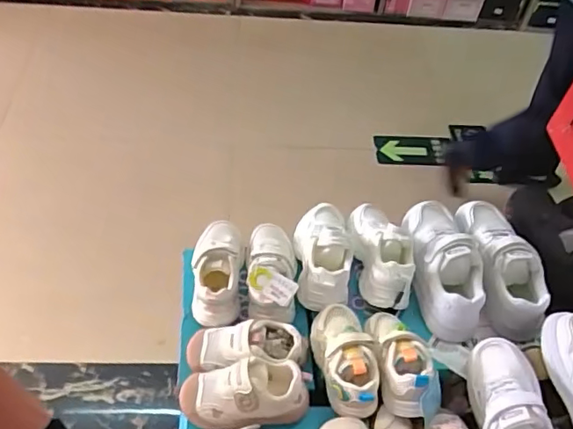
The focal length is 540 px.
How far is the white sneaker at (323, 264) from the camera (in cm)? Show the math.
Opposite edges: (319, 203), (327, 305)
Real span across the line of sight ≈ 16.0 cm
Span in pixels = sqrt((327 - 319)^2 + (305 - 203)^2) = 102 px
Distance = focal length * real span / span in pixels = 540 * 16.0 / 102 = 84.7 cm
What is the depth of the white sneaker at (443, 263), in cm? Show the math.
Opposite edges: (431, 200), (459, 343)
Real span across the line of sight ≈ 22.6 cm
Span in pixels = sqrt((459 - 431)^2 + (343 - 200)^2) = 146 px
Distance = focal length * real span / span in pixels = 540 * 22.6 / 146 = 83.6 cm
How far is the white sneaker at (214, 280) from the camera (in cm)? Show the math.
Opposite edges: (217, 220), (217, 327)
Real span across the line of sight ≈ 16.5 cm
Span in pixels = 327 - 220 = 107 px
Distance = focal length * real span / span in pixels = 540 * 16.5 / 107 = 83.3 cm
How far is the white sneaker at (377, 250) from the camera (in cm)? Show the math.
Opposite edges: (370, 204), (387, 308)
Real span across the line of sight ≈ 16.7 cm
Span in pixels = sqrt((387 - 370)^2 + (308 - 204)^2) = 105 px
Distance = focal length * real span / span in pixels = 540 * 16.7 / 105 = 85.9 cm
